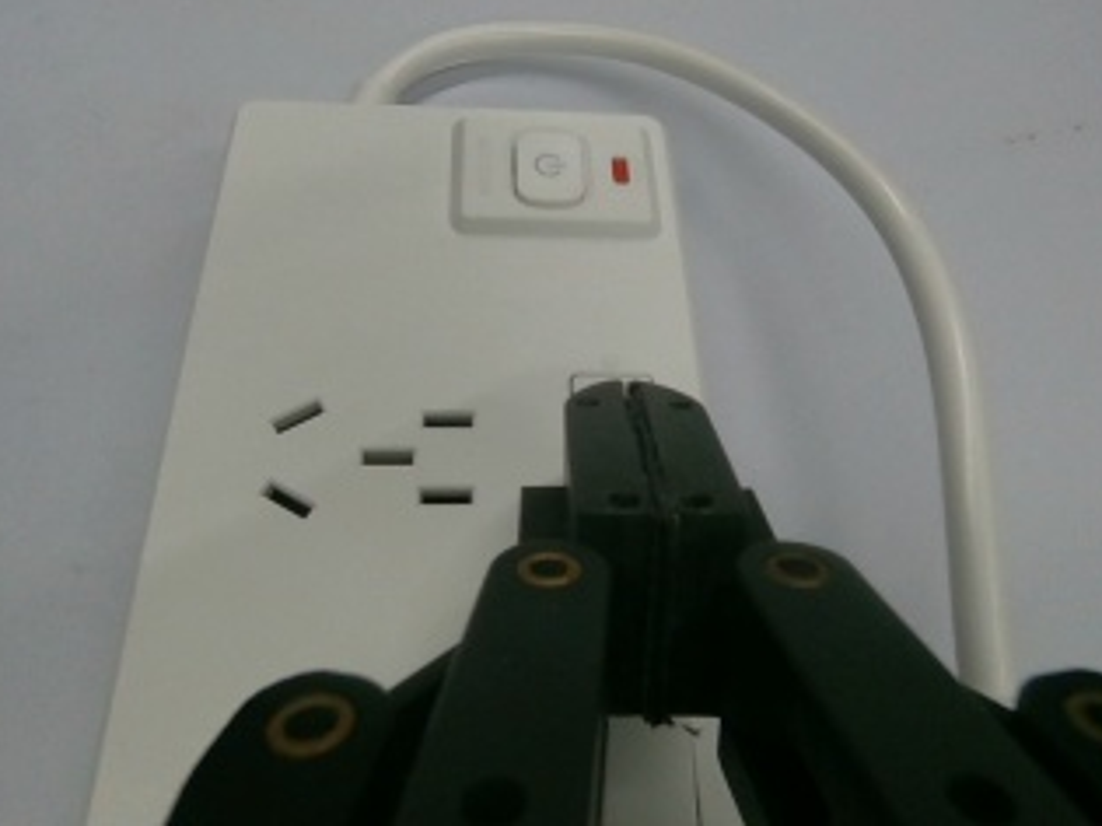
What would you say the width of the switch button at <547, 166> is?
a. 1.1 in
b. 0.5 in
b

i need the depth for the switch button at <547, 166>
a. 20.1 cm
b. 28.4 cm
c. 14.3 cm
c

